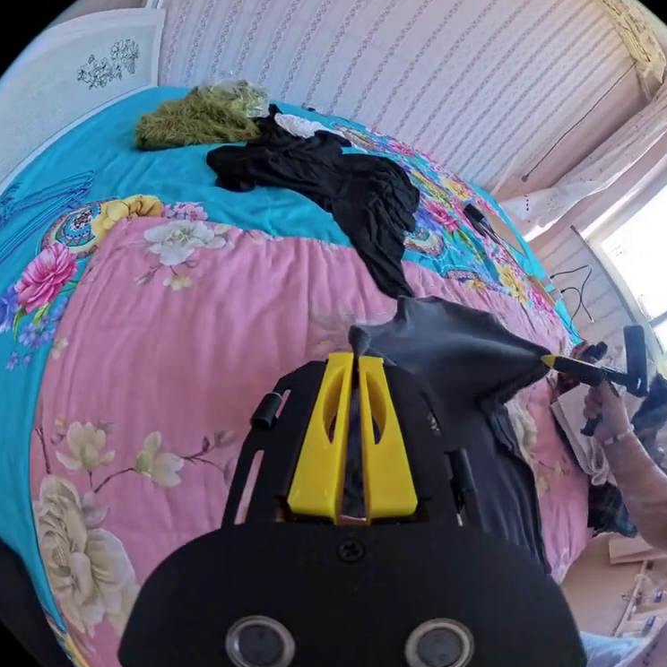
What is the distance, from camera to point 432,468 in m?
0.064

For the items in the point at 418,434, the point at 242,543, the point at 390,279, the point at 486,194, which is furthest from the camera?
the point at 486,194

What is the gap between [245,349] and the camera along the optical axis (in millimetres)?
291

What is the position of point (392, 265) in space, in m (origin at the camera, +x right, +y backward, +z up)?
(0.113, -0.478, 0.134)

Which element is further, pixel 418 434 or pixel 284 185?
pixel 284 185

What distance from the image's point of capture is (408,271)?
493 millimetres

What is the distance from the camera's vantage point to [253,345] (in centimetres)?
29.8

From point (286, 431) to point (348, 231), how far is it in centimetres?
48.0

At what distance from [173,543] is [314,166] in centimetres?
72.4

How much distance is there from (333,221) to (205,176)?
0.295 metres

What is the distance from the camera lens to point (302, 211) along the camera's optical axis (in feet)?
1.573

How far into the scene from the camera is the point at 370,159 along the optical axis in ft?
2.118

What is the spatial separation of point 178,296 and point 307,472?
1.014 feet

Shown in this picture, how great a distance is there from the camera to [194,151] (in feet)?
1.582

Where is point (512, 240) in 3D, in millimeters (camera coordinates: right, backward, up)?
(903, -1046, 500)

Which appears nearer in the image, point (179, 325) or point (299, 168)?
point (179, 325)

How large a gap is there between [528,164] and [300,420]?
2129 mm

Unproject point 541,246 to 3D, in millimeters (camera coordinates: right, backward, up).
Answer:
(1612, -1493, 732)

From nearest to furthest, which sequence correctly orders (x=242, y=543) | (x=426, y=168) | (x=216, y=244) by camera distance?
(x=242, y=543) → (x=216, y=244) → (x=426, y=168)

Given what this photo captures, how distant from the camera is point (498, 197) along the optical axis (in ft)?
4.658

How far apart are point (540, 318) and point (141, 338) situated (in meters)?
1.092

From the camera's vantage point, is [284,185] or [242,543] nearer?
[242,543]

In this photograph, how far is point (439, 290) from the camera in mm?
511
